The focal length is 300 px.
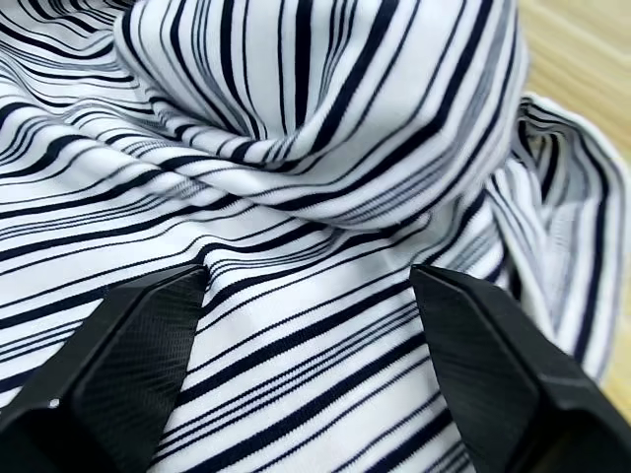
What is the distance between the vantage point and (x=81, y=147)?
0.11m

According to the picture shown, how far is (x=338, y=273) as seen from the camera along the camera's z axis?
10.2 centimetres

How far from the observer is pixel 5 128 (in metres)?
0.12

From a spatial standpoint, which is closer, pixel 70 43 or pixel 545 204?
pixel 545 204

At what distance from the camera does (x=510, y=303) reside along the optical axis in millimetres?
66

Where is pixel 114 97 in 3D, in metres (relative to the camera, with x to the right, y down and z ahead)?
(-0.093, -0.073, 0.139)

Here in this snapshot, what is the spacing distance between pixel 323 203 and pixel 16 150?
0.12 meters

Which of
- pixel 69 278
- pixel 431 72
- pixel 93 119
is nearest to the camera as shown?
pixel 431 72

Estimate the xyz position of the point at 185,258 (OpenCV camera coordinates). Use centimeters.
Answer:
(-4.5, 0.2, 10.3)

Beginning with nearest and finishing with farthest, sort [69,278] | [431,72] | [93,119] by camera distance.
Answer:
1. [431,72]
2. [69,278]
3. [93,119]

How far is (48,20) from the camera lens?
0.16 meters

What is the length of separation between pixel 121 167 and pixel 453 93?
111 mm

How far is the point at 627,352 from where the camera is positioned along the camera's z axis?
0.09m

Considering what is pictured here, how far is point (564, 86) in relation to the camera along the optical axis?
0.17 metres

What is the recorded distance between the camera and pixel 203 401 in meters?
0.08

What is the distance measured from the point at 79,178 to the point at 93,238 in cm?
2.6

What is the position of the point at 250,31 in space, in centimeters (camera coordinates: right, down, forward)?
(-1.9, -6.6, 8.9)

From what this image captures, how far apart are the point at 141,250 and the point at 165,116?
6.2cm

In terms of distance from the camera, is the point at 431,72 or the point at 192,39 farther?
the point at 192,39

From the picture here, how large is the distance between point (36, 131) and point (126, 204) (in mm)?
49

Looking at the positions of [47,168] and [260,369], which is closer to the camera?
[260,369]

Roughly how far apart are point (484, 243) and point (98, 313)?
0.11m

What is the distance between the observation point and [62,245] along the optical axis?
100mm
